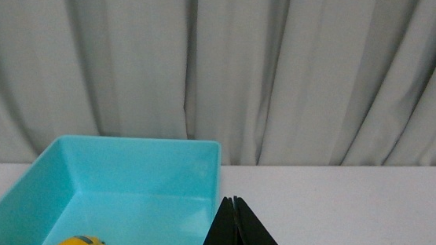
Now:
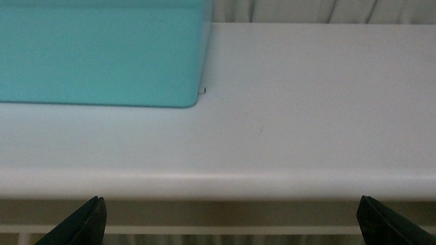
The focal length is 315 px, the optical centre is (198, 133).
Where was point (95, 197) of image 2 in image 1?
on the gripper
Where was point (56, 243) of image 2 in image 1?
on the gripper
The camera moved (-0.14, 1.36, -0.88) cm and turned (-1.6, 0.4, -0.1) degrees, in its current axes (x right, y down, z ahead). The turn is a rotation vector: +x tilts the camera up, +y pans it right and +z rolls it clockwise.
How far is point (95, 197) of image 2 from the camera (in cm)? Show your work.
Same point in image 1: it moves with the camera, so can't triangulate
Estimated depth: about 9.8 cm
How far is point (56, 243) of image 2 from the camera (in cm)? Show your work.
Same point in image 1: it moves with the camera, so can't triangulate
Estimated depth: about 7.6 cm
